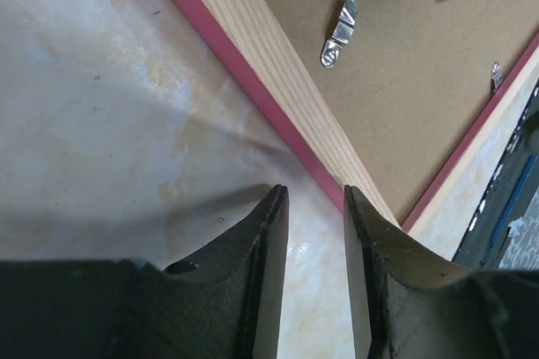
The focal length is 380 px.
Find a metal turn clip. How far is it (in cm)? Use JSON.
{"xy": [339, 38], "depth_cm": 13.3}
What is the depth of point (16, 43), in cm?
8.5
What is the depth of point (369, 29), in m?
0.145
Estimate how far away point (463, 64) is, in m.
0.200
